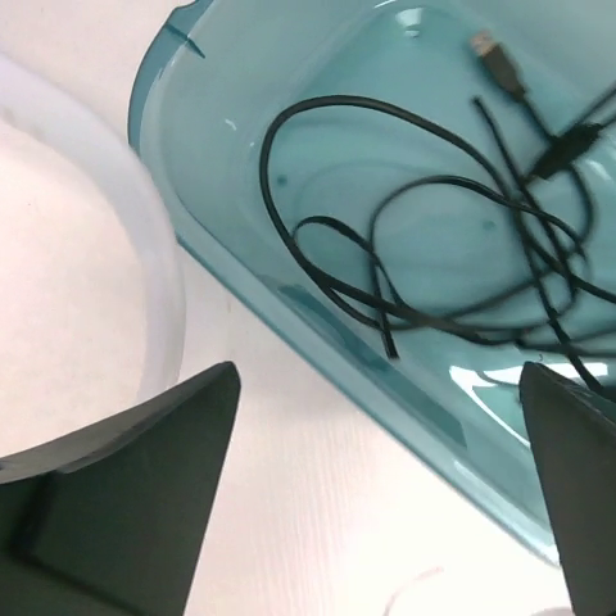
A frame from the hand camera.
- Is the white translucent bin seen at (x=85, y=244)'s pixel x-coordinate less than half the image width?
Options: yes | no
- yes
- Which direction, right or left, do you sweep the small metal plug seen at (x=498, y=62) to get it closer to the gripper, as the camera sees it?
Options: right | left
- left
